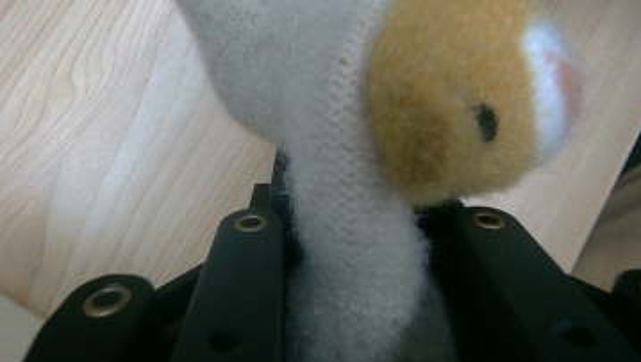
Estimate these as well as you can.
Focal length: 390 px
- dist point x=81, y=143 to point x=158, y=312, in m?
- 0.17 m
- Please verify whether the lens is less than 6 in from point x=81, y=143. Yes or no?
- No
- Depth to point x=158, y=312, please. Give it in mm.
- 64 mm
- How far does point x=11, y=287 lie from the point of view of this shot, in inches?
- 7 in
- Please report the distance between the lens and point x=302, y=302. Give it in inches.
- 3 in
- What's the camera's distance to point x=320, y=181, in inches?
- 3 in
